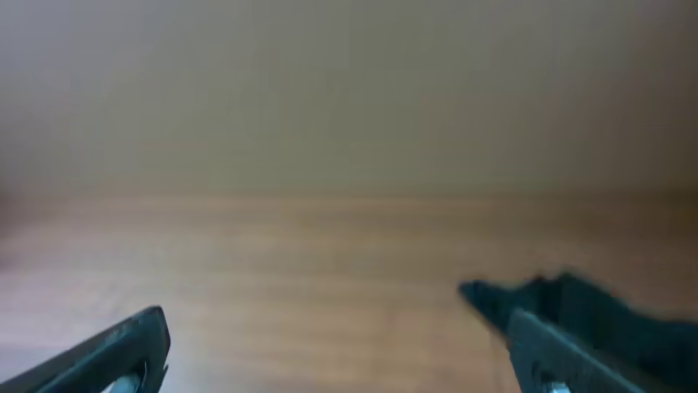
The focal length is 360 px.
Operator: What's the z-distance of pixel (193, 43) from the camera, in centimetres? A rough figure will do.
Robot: 58
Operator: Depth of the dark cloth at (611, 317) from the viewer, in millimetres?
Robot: 296
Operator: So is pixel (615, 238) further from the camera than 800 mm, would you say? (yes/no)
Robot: No.
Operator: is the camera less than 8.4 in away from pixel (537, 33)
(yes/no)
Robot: No.
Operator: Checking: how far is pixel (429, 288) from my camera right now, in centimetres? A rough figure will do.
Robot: 40
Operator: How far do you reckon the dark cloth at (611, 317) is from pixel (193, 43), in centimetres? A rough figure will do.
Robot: 66
